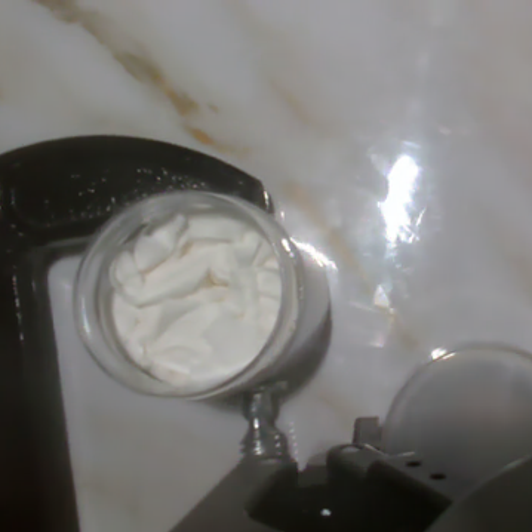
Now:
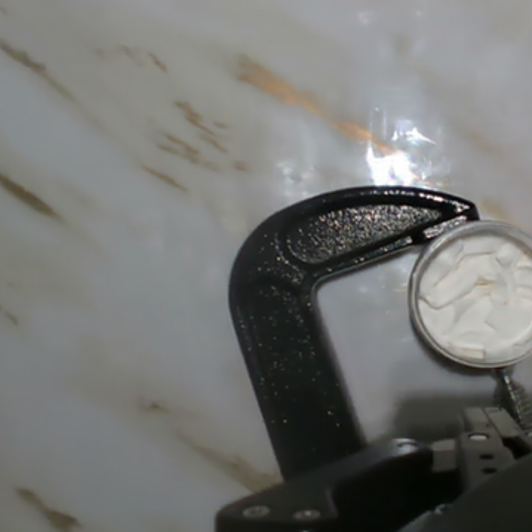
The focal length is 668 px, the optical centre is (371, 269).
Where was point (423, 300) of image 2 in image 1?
[119, 291]
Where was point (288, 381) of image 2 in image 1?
out of view
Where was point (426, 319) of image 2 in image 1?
[119, 319]
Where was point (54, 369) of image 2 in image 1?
out of view
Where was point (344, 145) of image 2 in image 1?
[120, 82]
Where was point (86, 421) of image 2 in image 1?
out of view
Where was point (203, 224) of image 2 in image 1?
out of view
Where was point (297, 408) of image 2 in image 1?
out of view
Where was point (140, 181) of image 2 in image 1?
out of view
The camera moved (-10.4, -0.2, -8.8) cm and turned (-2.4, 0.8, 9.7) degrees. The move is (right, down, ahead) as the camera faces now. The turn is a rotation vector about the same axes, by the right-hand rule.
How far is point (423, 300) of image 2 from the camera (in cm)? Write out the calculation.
In image 1: (119, 291)
Lens distortion: small
Without the rotation = (119, 291) rotated by (2.4, -0.8, -9.7) degrees = (114, 306)
Parallax in x = 114 - 423 = -309 px
Pixels from centre = 114 - 371 = -257 px
Depth = (focal length · move right - pixels from centre · move ahead) / parallax = (668 · (-10.4) - (-257) · (-8.8)) / (-309) = (-6947.2 - 2261.6) / (-309) = -9208.8 / (-309) = 29.8 cm
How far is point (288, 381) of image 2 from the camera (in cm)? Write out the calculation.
In image 1: out of view, so can't triangulate
Depth ≈ 34.8 cm
